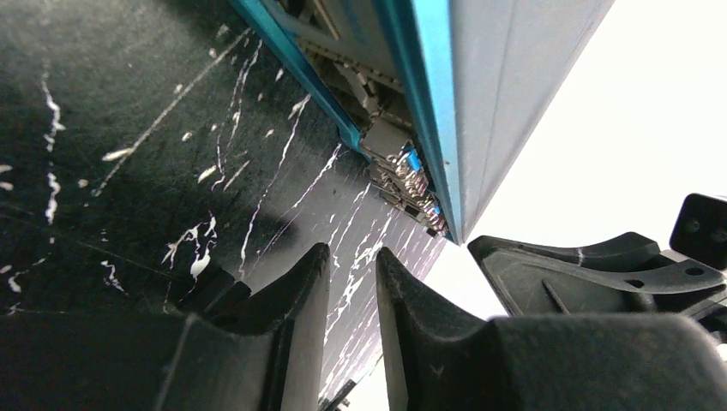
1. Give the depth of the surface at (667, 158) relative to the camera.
It's 60.4 cm away.
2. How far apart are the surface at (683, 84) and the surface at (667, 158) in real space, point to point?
Best guess: 11.7 cm.
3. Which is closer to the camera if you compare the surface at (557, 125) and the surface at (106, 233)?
Pretty sure it's the surface at (106, 233).
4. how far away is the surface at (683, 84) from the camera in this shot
Depth: 58.0 cm.
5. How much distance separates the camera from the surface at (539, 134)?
Roughly 67.5 cm from the viewpoint.
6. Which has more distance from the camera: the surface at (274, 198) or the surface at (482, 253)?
It would be the surface at (482, 253).
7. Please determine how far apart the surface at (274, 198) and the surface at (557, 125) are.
About 69.0 cm apart.
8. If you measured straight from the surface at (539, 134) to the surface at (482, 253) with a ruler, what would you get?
It's about 55.9 cm.
